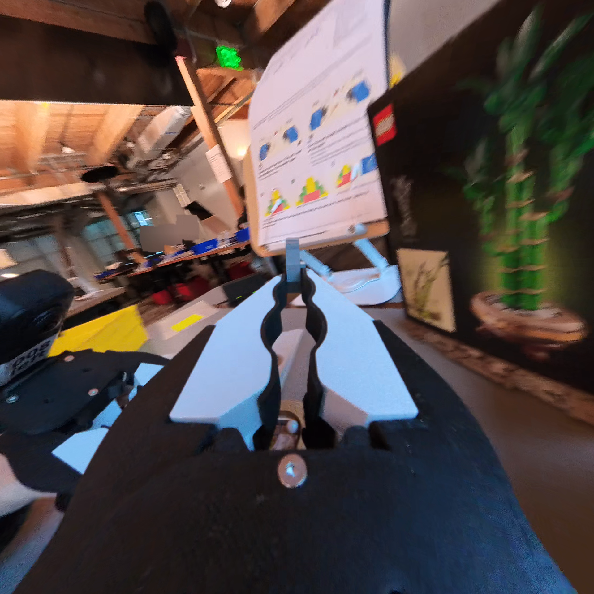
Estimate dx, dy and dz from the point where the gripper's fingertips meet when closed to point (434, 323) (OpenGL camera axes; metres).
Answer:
(0.153, -0.042, -0.121)

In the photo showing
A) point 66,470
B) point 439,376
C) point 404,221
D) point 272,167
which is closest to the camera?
point 439,376

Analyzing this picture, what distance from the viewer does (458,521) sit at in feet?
0.14

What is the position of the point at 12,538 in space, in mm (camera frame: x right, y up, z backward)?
(-291, -247, -255)

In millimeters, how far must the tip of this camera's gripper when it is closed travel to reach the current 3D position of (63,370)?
194

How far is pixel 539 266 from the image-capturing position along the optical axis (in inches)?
6.45

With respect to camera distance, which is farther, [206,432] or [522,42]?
[522,42]

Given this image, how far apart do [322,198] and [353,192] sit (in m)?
0.06

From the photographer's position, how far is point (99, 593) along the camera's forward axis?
37 mm

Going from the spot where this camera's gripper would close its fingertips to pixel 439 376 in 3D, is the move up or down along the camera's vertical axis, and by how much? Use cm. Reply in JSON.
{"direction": "down", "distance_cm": 3.7}

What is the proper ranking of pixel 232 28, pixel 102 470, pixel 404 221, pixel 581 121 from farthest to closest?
1. pixel 232 28
2. pixel 404 221
3. pixel 581 121
4. pixel 102 470

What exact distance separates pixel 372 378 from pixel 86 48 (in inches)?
154.21

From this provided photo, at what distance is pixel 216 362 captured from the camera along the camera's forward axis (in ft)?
0.26

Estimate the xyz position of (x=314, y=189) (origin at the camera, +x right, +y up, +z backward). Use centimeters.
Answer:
(3.0, 18.4, -42.5)

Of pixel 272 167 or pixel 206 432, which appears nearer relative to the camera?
pixel 206 432

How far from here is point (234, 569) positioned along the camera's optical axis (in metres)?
0.04

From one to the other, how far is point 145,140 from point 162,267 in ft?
9.10

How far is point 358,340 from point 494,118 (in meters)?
0.17

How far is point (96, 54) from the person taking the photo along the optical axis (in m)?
2.45

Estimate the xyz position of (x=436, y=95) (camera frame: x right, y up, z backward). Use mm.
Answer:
(100, 145, -179)

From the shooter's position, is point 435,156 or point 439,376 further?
point 435,156

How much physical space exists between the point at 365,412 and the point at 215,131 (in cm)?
425.3

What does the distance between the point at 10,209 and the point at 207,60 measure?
4.67 meters

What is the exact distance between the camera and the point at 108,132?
4737mm

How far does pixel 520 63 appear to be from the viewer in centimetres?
13.4

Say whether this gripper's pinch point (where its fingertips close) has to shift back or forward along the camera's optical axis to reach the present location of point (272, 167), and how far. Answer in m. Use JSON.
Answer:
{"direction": "forward", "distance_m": 0.328}

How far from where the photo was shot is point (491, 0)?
1.009 feet
